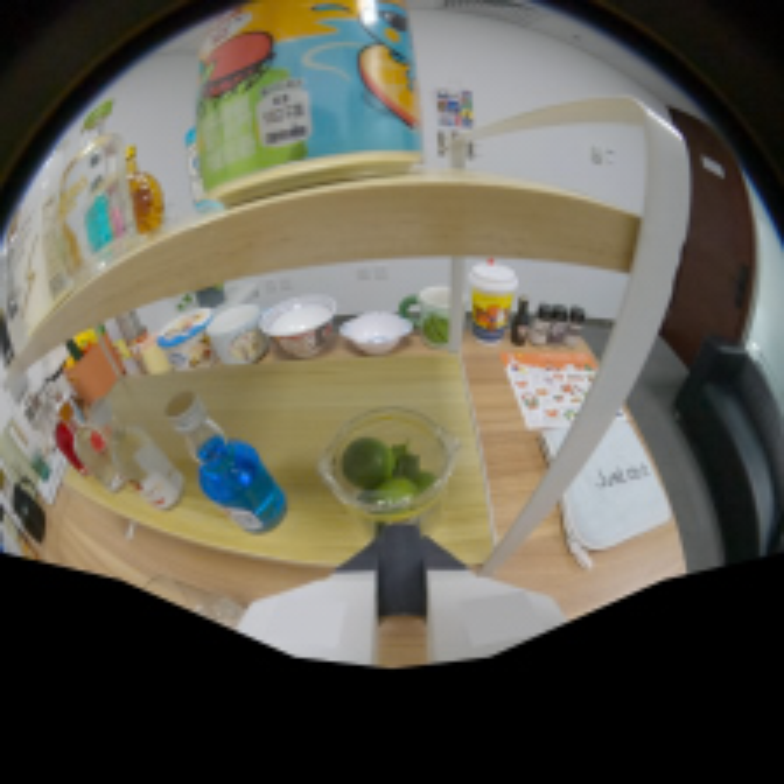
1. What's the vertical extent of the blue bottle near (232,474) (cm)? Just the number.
9.9
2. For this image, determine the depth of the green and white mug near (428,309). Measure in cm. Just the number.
52.0
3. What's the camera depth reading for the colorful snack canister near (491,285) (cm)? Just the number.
47.8
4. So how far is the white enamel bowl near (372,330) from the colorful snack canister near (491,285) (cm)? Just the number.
23.4
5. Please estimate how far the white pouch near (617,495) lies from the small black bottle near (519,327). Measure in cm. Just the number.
35.8
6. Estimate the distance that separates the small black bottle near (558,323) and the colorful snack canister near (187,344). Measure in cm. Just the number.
73.4
